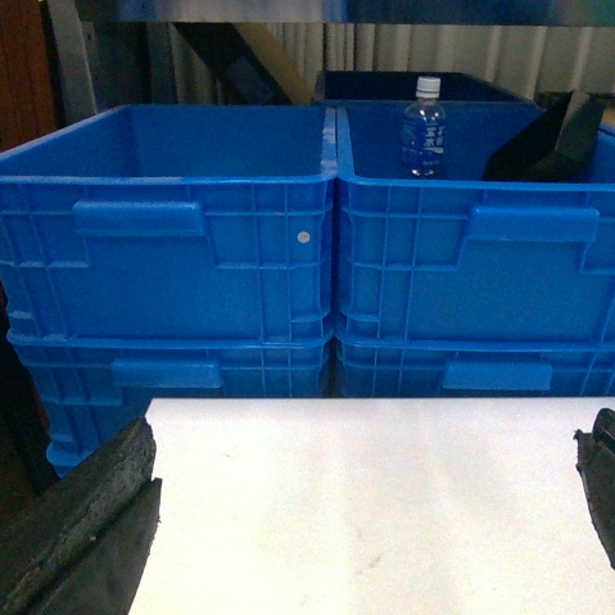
Question: how much further forward from fingertips to the deep blue crate at pixel (145, 221)
Answer in a sentence.
Answer: The remaining forward travel before the fingers are even with the deep blue crate at pixel (145, 221) is 317mm.

Question: The deep blue crate at pixel (145, 221) sits on which side of the fingers, left or right? Answer in a sentence.
Answer: To line up with the deep blue crate at pixel (145, 221), the gripper must shift left.

